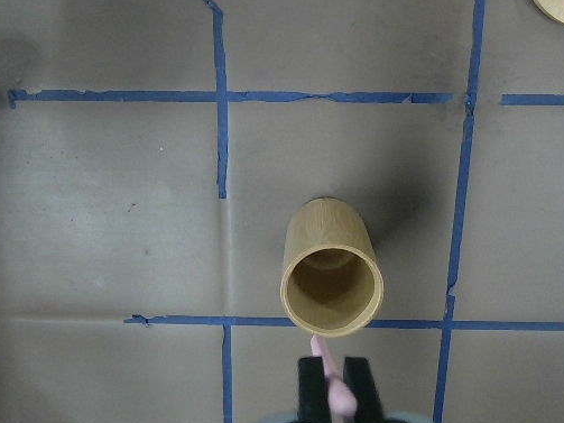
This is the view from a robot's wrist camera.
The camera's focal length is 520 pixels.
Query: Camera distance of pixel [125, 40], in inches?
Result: Roughly 19.1 in.
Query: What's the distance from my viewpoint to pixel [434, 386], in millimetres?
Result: Roughly 578 mm.
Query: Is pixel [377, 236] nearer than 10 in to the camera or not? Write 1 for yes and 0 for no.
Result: 0
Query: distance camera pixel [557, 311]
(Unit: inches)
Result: Roughly 21.3 in.
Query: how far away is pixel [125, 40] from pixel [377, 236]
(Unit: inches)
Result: Roughly 12.2 in.
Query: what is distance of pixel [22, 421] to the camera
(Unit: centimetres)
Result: Roughly 62.3 cm.
